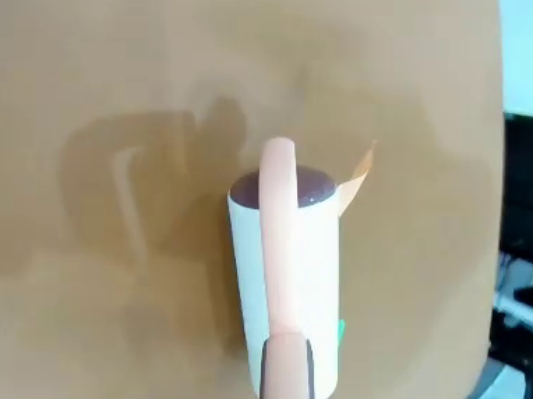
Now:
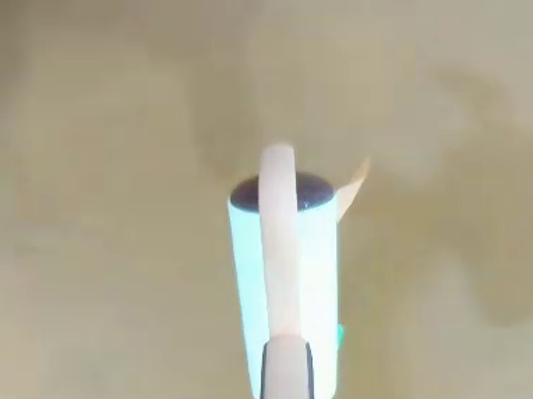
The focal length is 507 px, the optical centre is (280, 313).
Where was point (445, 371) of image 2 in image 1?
out of view
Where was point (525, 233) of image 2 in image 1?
[384, 267]
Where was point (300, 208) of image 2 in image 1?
moved
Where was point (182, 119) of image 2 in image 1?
out of view
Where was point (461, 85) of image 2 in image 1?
[229, 25]
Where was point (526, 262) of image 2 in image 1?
[390, 308]
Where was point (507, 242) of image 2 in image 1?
[355, 292]
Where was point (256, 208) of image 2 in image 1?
moved
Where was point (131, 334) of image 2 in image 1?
out of view
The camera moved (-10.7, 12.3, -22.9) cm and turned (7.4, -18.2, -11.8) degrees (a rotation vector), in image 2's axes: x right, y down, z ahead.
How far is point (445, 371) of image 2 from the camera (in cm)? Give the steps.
In image 1: out of view, so can't triangulate
Depth by eye ≈ 54.8 cm
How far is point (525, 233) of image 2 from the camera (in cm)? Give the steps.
In image 1: (384, 267)
Lens distortion: too large to triangulate
Depth by eye ≈ 51.5 cm
